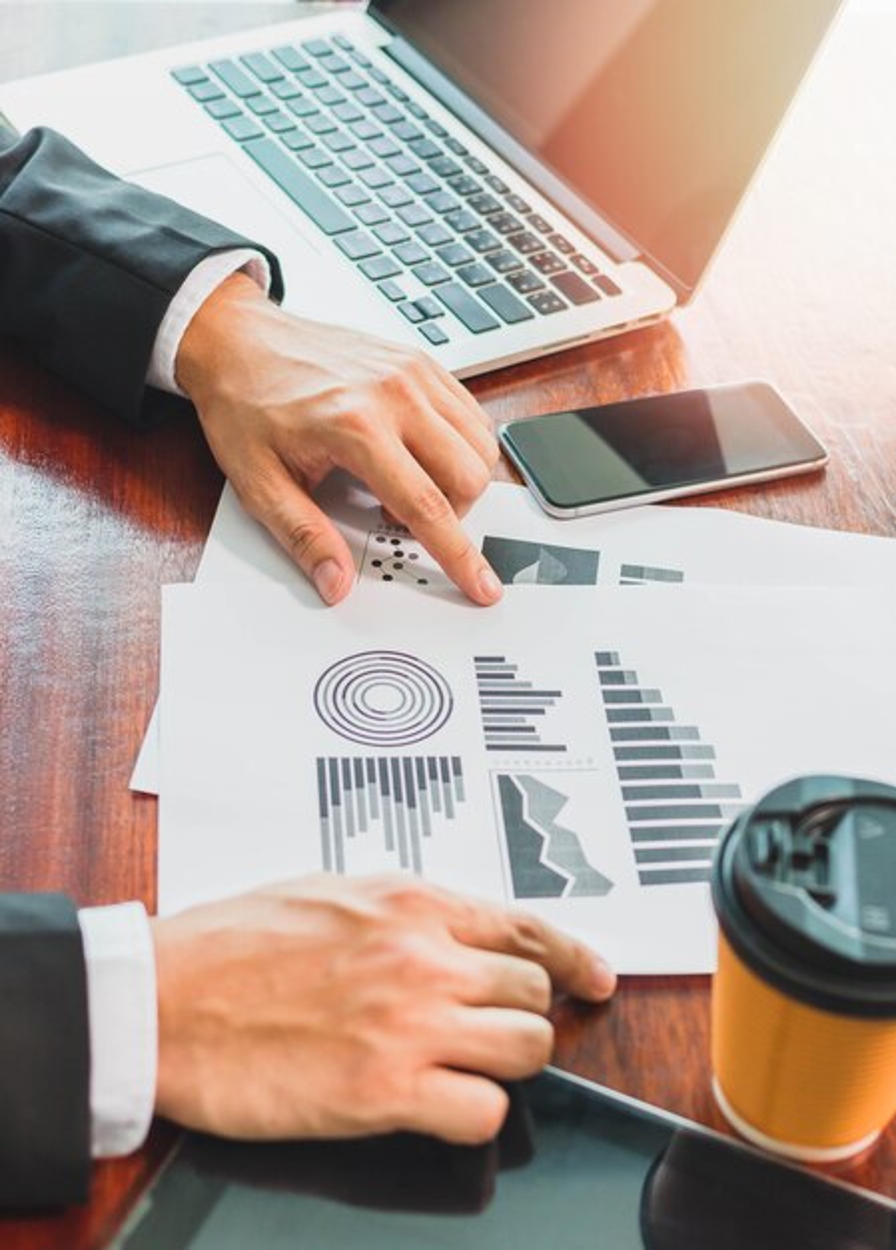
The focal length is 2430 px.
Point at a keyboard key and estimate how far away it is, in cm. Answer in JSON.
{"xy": [300, 186], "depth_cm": 128.0}
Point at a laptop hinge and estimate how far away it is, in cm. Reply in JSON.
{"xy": [511, 150], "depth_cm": 129.1}
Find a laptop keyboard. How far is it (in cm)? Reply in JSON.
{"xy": [394, 190], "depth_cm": 127.1}
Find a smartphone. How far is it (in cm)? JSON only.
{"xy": [659, 450], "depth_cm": 114.1}
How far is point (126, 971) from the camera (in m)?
0.90
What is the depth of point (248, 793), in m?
0.98
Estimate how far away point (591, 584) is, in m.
1.08
